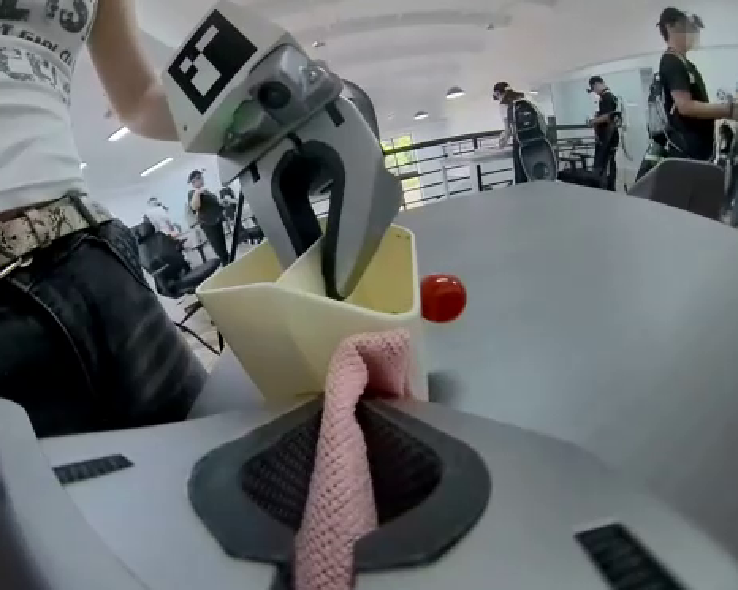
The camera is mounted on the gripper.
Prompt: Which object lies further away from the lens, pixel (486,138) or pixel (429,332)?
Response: pixel (486,138)

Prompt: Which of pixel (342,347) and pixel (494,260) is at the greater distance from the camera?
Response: pixel (494,260)

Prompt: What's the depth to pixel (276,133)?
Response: 120 millimetres

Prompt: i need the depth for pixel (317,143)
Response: 118 millimetres

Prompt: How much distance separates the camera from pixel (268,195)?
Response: 134 millimetres

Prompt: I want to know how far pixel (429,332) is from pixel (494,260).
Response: 158 millimetres

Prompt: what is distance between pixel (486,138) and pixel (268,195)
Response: 3937 millimetres

